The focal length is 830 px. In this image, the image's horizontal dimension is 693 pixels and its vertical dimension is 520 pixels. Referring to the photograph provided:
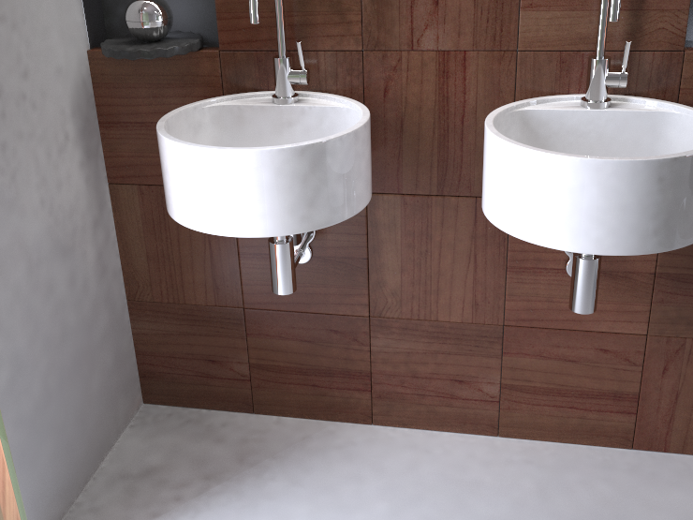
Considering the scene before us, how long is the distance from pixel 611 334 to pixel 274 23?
1.02 metres

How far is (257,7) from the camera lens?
1504 millimetres

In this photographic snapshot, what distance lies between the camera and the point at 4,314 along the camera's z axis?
1595 mm

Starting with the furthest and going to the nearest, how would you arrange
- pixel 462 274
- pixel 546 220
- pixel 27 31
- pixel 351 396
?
pixel 351 396
pixel 462 274
pixel 27 31
pixel 546 220

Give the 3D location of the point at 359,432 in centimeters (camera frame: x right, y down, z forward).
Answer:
(3, 44, 211)

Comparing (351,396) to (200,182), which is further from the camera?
(351,396)

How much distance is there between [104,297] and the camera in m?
2.00

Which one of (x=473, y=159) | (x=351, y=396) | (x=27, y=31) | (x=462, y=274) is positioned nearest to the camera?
(x=27, y=31)

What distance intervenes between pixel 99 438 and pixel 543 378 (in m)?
1.08

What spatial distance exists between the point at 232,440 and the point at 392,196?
2.47ft

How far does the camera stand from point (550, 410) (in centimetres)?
202

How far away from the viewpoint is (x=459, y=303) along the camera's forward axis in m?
1.94

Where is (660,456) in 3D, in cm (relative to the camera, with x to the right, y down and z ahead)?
(74, 47, 200)

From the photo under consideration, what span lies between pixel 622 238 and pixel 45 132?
115 cm

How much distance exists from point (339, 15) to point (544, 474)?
44.7 inches

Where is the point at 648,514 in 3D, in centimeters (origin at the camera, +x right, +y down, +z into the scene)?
(65, 55, 182)

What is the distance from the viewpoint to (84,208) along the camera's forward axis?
6.16 feet

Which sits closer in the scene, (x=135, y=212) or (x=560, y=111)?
(x=560, y=111)

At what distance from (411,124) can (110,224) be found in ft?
2.55

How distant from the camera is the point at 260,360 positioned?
6.94 feet

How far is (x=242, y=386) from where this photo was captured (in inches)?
85.2

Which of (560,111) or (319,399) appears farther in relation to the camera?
(319,399)

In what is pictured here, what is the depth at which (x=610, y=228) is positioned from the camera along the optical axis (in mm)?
1359
